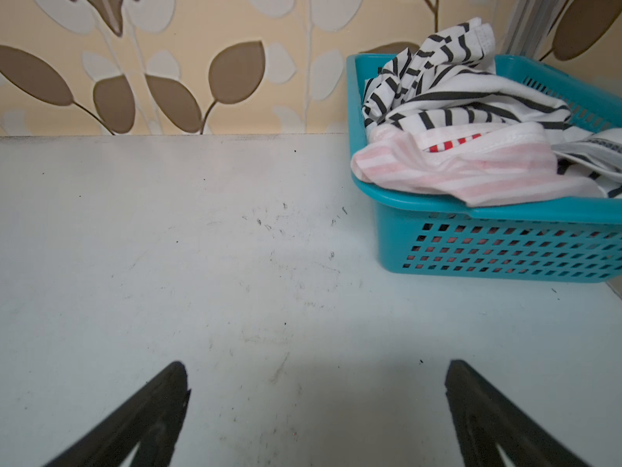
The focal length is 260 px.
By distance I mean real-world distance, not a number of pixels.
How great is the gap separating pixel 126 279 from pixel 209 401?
0.450 ft

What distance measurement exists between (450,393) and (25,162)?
0.575m

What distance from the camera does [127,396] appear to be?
0.575 feet

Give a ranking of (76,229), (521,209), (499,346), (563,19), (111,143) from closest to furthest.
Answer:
(521,209) → (499,346) → (76,229) → (563,19) → (111,143)

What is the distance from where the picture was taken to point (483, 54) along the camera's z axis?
9.31 inches

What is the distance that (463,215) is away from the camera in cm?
16.0

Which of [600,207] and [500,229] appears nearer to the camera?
[600,207]

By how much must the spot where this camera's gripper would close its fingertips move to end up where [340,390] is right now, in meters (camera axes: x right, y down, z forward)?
(0.019, 0.049, 0.079)

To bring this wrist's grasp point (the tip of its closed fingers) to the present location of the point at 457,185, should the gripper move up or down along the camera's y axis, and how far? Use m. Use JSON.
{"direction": "up", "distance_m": 0.069}

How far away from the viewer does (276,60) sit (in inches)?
16.05

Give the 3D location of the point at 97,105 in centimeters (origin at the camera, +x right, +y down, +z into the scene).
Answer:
(-37.0, -20.8, 45.5)

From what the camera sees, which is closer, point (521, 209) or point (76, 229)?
point (521, 209)

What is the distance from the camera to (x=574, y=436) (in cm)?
15.3

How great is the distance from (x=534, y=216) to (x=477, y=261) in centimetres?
8.0

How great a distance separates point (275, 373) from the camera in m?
0.182

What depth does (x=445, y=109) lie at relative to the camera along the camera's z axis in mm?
190

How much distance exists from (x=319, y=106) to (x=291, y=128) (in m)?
0.062

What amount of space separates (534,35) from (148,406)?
0.559 metres

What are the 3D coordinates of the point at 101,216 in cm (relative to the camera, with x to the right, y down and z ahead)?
(-23.8, -1.8, 30.1)

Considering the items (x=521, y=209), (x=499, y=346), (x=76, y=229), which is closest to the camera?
(x=521, y=209)

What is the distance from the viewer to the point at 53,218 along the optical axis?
0.301m

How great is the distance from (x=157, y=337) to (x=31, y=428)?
0.244ft

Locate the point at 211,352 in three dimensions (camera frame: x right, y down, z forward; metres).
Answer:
(-0.072, 0.081, 0.193)

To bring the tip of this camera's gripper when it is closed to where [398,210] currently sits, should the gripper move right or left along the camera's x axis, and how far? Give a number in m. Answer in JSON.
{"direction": "right", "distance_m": 0.055}

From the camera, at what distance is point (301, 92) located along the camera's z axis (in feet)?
1.432

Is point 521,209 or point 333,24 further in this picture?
point 333,24

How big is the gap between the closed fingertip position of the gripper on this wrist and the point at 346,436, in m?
0.091
